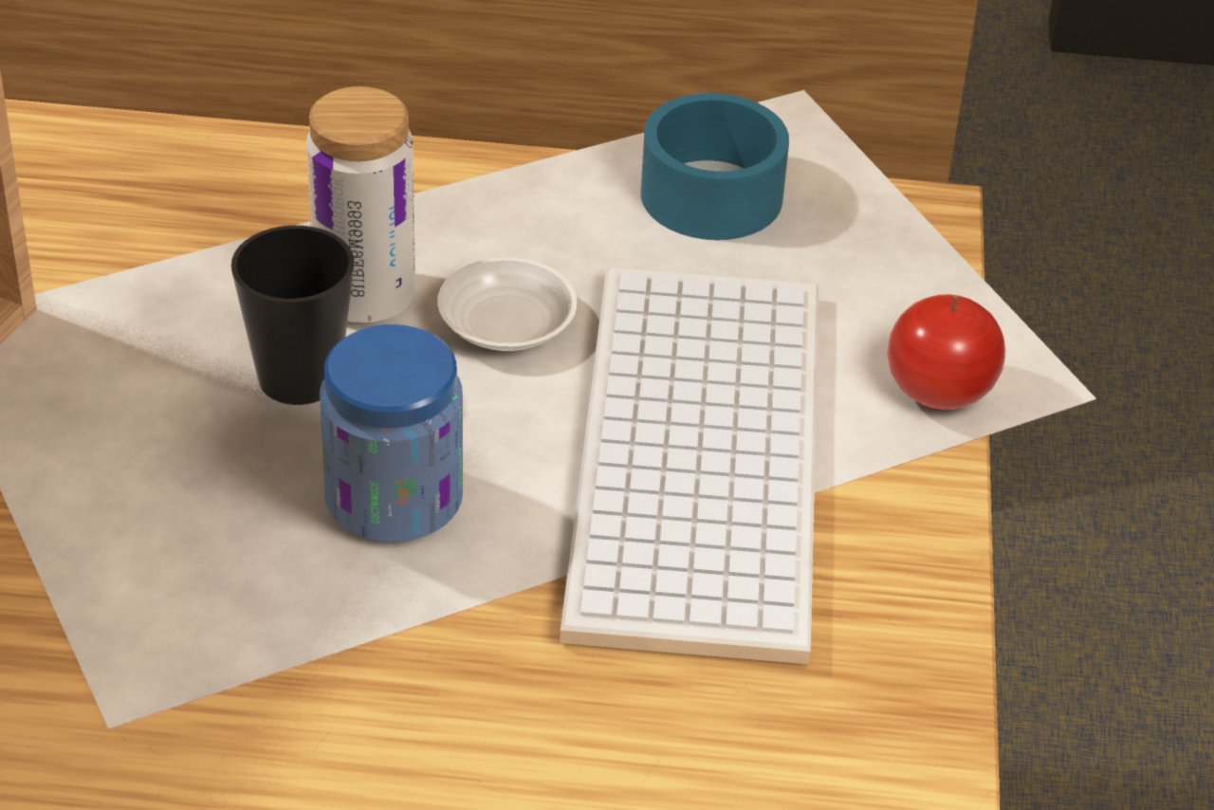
distance from camera to the jar near 366,193: 5 feet
deeper of the bowl near 506,303 and pixel 315,82: pixel 315,82
lens-to-keyboard near 698,469 distance: 4 feet
depth reading for pixel 845,36: 6 feet
